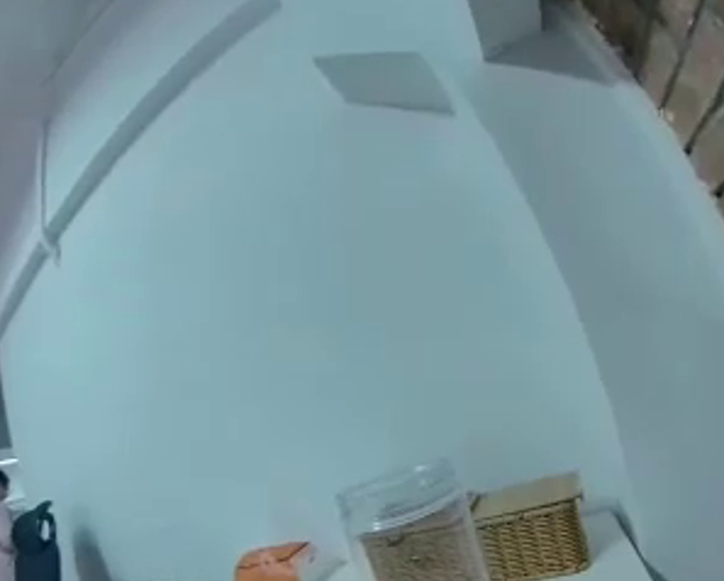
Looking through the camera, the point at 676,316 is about thirteen inches away.
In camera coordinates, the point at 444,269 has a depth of twenty-four inches.
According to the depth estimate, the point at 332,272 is twenty-seven inches from the camera.
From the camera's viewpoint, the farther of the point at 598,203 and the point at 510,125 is the point at 510,125.
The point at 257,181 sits thirty-two inches from the camera.
